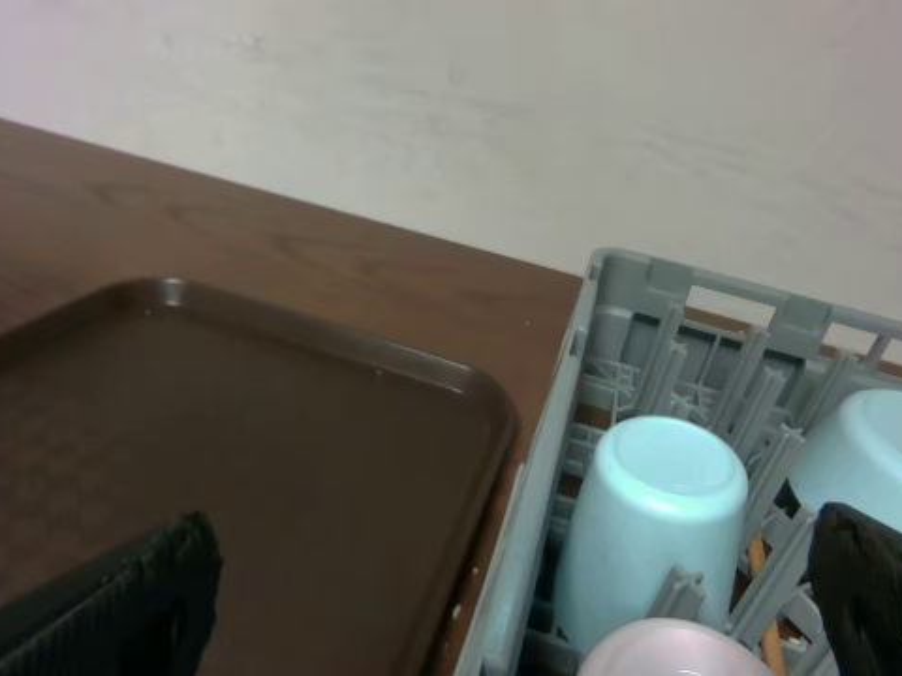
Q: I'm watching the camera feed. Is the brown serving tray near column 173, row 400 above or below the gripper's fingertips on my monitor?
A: above
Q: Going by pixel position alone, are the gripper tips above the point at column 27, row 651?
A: yes
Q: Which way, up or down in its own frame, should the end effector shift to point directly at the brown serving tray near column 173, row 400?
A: down
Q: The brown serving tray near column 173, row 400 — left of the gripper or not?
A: yes
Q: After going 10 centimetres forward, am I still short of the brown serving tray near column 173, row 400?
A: yes
